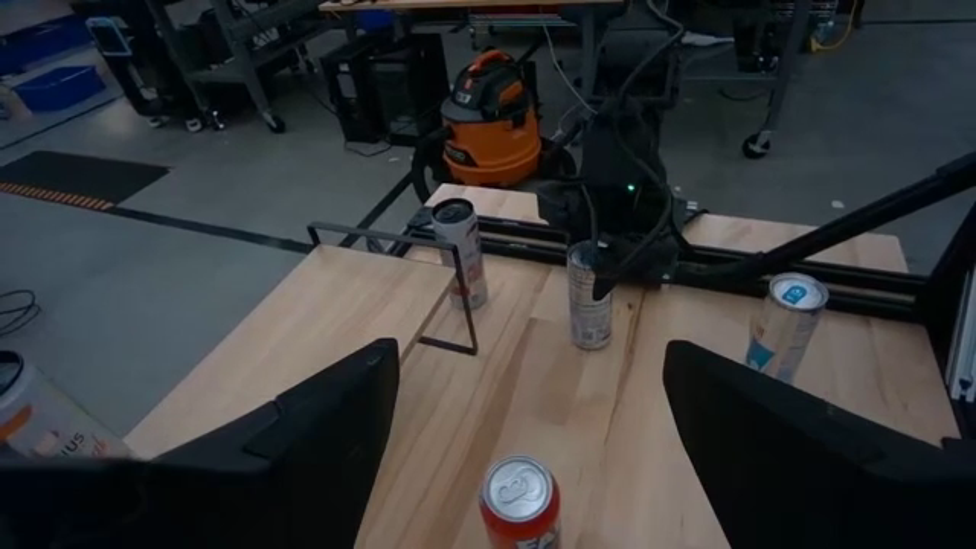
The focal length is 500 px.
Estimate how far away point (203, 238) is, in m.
2.627
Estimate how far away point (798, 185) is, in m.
2.362
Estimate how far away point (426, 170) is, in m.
2.653
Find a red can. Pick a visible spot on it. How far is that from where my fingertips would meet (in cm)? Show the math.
Where the fingertips would meet: at (536, 365), depth ~ 11.0 cm
Red can: at (520, 490), depth ~ 38.2 cm
Ahead = object depth - fingertip depth = 38.2 - 11.0 = 27.2 cm
Right of the fingertips ~ 1.3 cm
Down from the fingertips ~ 14.5 cm
Total distance = sqrt(ahead**2 + right**2 + down**2) = sqrt(27.2**2 + 1.3**2 + 14.5**2) = 30.9 cm
